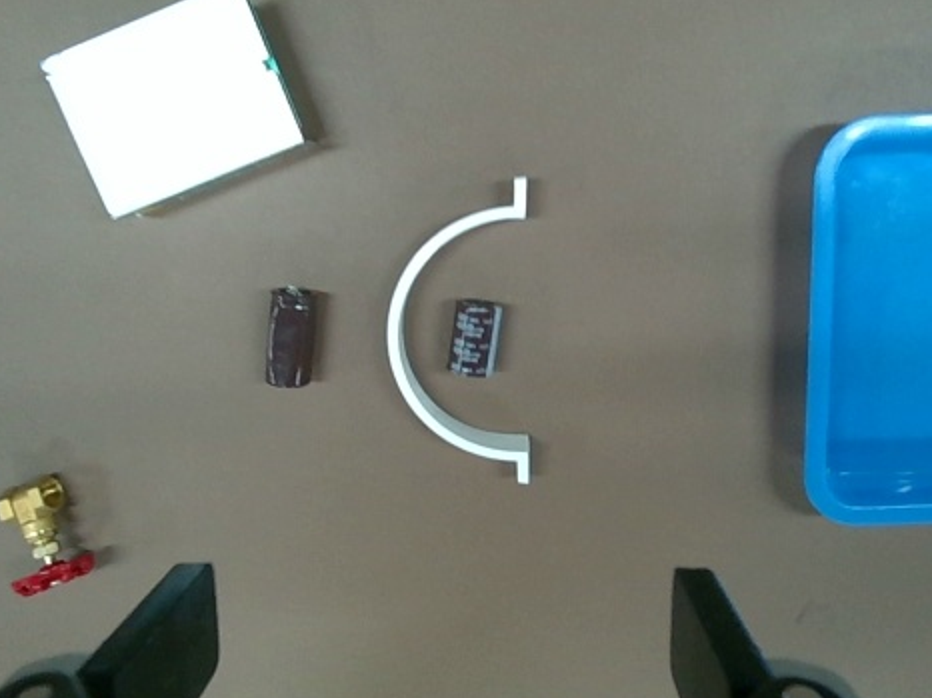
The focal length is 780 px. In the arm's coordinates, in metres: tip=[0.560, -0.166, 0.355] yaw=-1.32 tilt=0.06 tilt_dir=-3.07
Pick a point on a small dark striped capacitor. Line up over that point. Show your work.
Small dark striped capacitor: at (475, 339)
Spot straight below the gripper: (482, 338)
Error right in the image ≈ -0.005 m
Error up in the image ≈ -0.001 m
Image right, in the arm's axes = (cos(yaw), sin(yaw)) = (cos(-1.32), sin(-1.32)) = (0.248, -0.969)
Image up, in the arm's axes = (-sin(yaw), cos(yaw)) = (0.969, 0.248)
Move = error right × image right + error up × image up = -0.005 × (0.248, -0.969) + (-0.001) × (0.969, 0.248) = (-0.002, 0.005) m
Target = tip + move = (0.560, -0.166) + (-0.002, 0.005) = (0.558, -0.161) m
Length of the move = √((-0.002)² + 0.005²) = 0.005 m
Already lined up (within 0.02 m)? 0.005 < 0.02, so yes
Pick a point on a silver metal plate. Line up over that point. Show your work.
Silver metal plate: at (177, 99)
Spot straight below the gripper: (482, 338)
Error right in the image ≈ -0.177 m
Error up in the image ≈ 0.150 m
Image right, in the arm's axes = (cos(yaw), sin(yaw)) = (cos(-1.32), sin(-1.32)) = (0.248, -0.969)
Image up, in the arm's axes = (-sin(yaw), cos(yaw)) = (0.969, 0.248)
Move = error right × image right + error up × image up = -0.177 × (0.248, -0.969) + 0.150 × (0.969, 0.248) = (0.101, 0.209) m
Target = tip + move = (0.560, -0.166) + (0.101, 0.209) = (0.661, 0.043) m
Length of the move = √(0.101² + 0.209²) = 0.232 m
Already lined up (within 0.02 m)? 0.232 ≥ 0.02, so no
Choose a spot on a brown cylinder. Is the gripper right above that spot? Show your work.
Brown cylinder: at (289, 339)
Spot straight below the gripper: (482, 338)
Error right in the image ≈ -0.125 m
Error up in the image ≈ 0.001 m
Image right, in the arm's axes = (cos(yaw), sin(yaw)) = (cos(-1.32), sin(-1.32)) = (0.248, -0.969)
Image up, in the arm's axes = (-sin(yaw), cos(yaw)) = (0.969, 0.248)
Move = error right × image right + error up × image up = -0.125 × (0.248, -0.969) + 0.001 × (0.969, 0.248) = (-0.030, 0.121) m
Target = tip + move = (0.560, -0.166) + (-0.030, 0.121) = (0.530, -0.045) m
Length of the move = √((-0.030)² + 0.121²) = 0.125 m
Lined up (within 0.02 m)? 0.125 ≥ 0.02, so no
